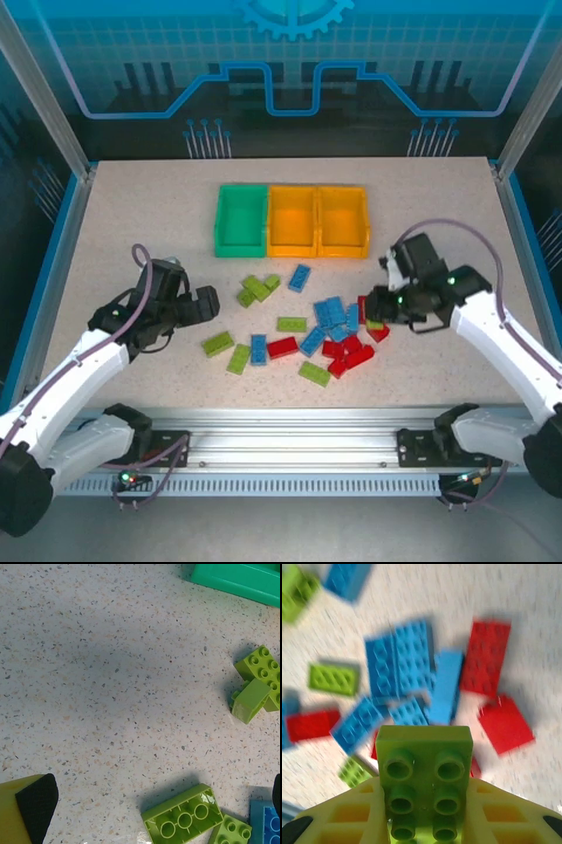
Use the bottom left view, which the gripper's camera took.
**Question:** how far left-right is the upturned lime lego near 182,816 relative to the hand
Reply in plain English.
**Answer:** Estimate: 0.6 inches right.

**Question:** How far forward is the upturned lime lego near 182,816, measured from the fingertips along where the gripper points? Reply in plain English.
**Answer:** Approximately 2.5 inches.

**Question:** how about the upturned lime lego near 182,816, up or down from the gripper's centerline in the gripper cam? Reply in plain English.
**Answer:** Shift down, then it points at the upturned lime lego near 182,816.

